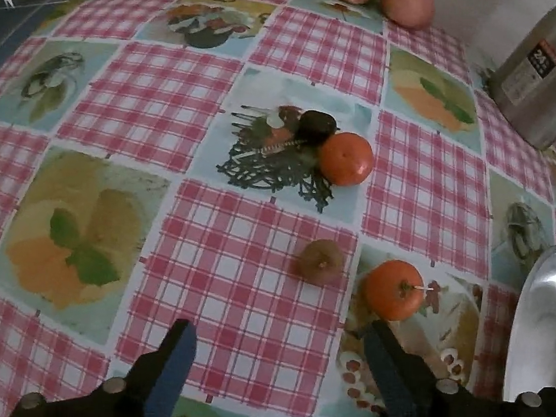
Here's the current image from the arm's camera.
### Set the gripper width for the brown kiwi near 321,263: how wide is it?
around 2.7cm

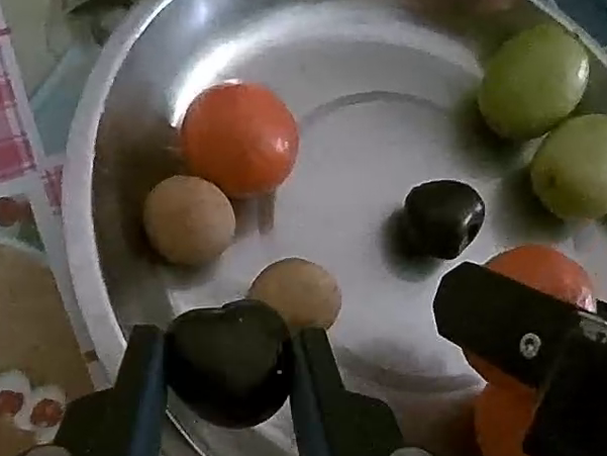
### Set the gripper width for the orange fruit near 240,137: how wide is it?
around 3.6cm

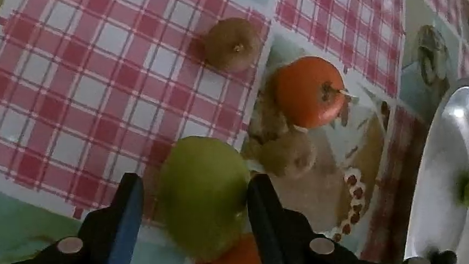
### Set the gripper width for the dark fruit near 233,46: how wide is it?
around 2.6cm

